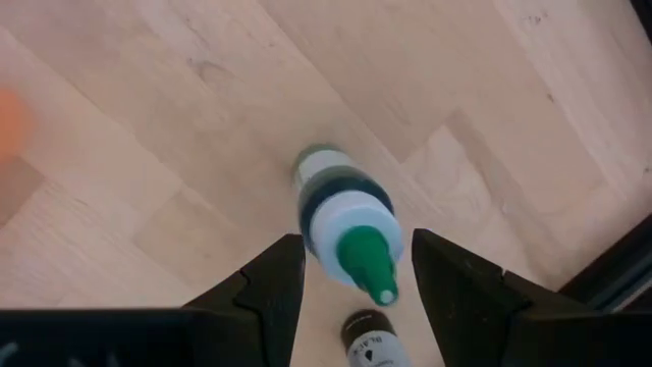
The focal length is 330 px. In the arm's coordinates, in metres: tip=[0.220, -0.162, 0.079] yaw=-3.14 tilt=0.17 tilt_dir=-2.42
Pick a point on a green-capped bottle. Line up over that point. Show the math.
Green-capped bottle: at (346, 220)
Spot straight below the gripper: (359, 241)
Error right in the image ≈ -0.006 m
Error up in the image ≈ 0.009 m
Image right, in the arm's axes = (cos(yaw), sin(yaw)) = (cos(-3.14), sin(-3.14)) = (-1.000, -0.002)
Image up, in the arm's axes = (-sin(yaw), cos(yaw)) = (0.002, -1.000)
Move = error right × image right + error up × image up = -0.006 × (-1.000, -0.002) + 0.009 × (0.002, -1.000) = (0.006, -0.009) m
Target = tip + move = (0.220, -0.162) + (0.006, -0.009) = (0.226, -0.171) m
Distance to move = √(0.006² + (-0.009)²) = 0.011 m
Already lined up (within 0.02 m)? 0.011 < 0.02, so yes
